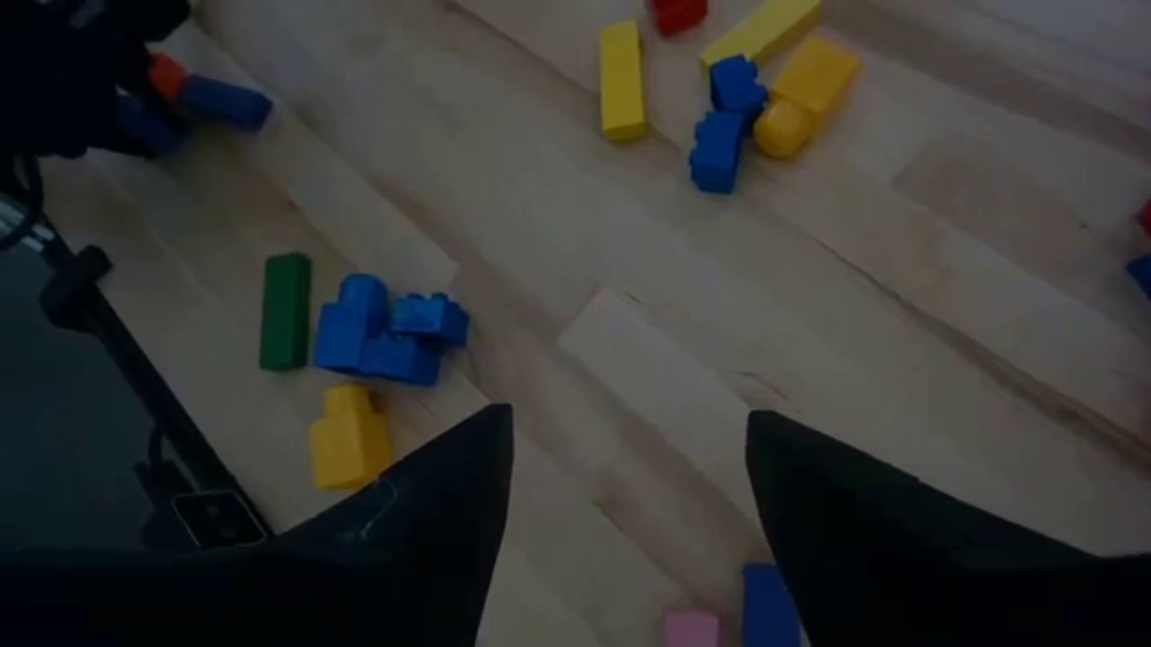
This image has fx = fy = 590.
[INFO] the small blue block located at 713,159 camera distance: 0.31 metres
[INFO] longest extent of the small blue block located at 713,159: 0.04 metres
